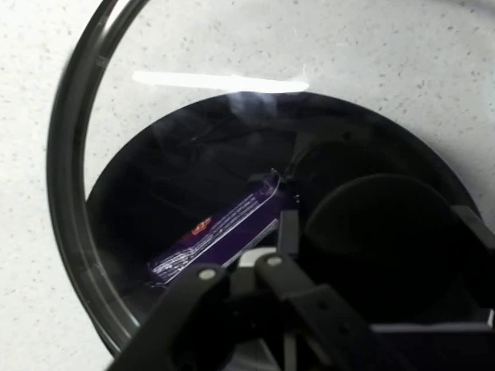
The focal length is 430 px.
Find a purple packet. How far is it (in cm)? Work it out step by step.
Position in the image: (231, 231)
Edge pixels: (160, 284), (285, 190)
Size in the image = √((285 - 160)² + (284 - 190)²) = 156 px
Real size ≈ 11.8 cm
Depth = focal length · real size / size in the image = 430 · 11.8 / 156 = 32.5 cm
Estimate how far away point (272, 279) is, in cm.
11.2
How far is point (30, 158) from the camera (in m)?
0.330
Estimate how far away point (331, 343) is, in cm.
8.1
